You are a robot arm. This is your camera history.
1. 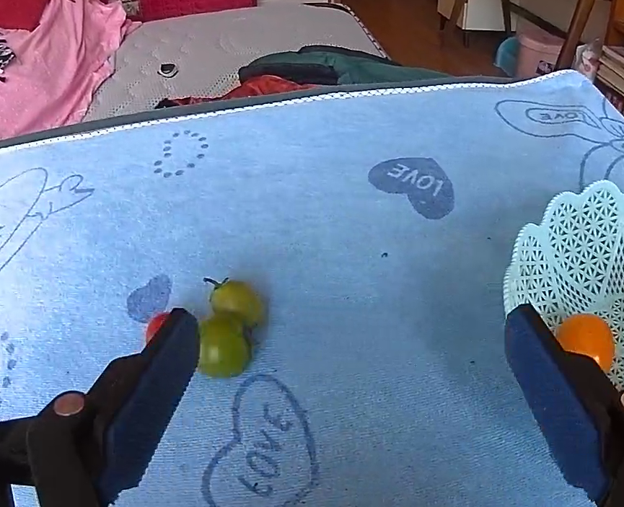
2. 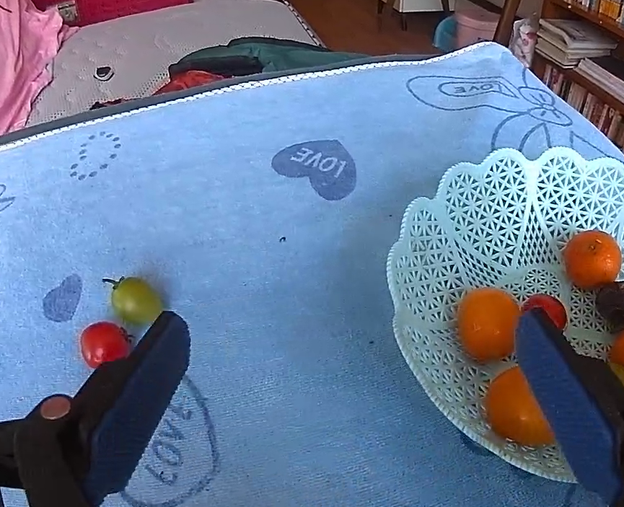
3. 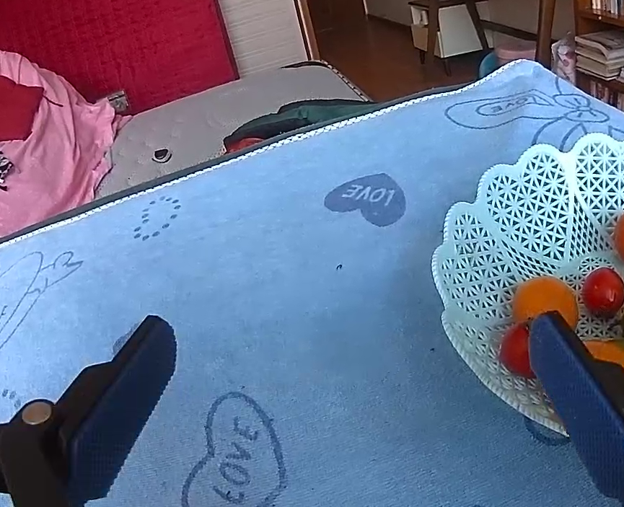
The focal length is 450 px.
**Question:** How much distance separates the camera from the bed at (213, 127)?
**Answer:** 161.1 centimetres

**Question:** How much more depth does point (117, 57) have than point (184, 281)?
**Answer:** 223.5 centimetres

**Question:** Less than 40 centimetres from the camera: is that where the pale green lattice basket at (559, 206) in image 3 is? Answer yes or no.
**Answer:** yes

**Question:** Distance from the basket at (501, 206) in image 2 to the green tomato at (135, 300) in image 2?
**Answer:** 23.2 centimetres

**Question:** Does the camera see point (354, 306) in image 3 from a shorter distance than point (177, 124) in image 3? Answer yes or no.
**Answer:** yes

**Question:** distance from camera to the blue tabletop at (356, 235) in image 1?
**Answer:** 30.7 centimetres

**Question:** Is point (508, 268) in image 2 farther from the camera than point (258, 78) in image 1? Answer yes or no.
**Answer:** no

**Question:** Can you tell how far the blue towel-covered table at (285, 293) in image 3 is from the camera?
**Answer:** 30.1 centimetres

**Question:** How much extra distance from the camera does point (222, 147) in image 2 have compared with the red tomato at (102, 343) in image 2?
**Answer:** 14.9 centimetres

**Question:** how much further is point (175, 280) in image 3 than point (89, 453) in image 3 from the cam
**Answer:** 26.6 centimetres

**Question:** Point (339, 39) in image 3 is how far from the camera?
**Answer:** 405.8 centimetres

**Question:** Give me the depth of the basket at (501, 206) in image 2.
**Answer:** 26.8 centimetres

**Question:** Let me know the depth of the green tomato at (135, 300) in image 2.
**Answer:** 24.1 centimetres

